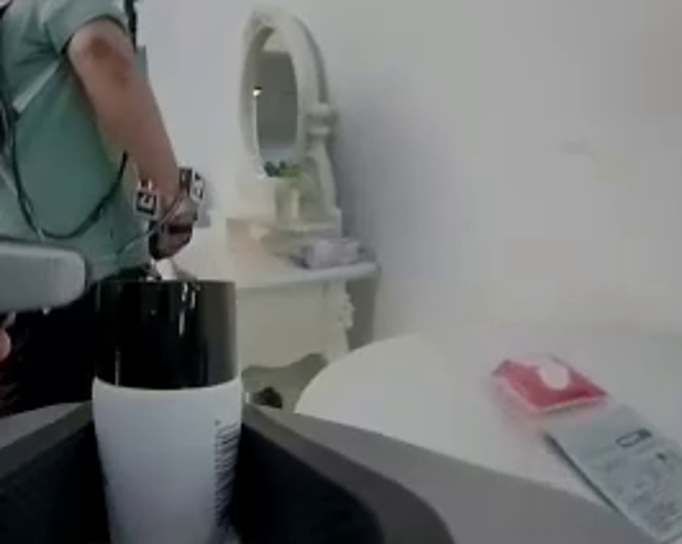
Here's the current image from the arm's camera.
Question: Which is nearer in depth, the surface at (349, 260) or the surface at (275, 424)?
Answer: The surface at (275, 424)

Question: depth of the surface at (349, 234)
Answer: About 44.6 inches

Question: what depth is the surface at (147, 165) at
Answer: About 22.9 inches

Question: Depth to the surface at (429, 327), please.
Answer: About 37.6 inches

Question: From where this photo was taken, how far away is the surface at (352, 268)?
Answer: About 38.8 inches

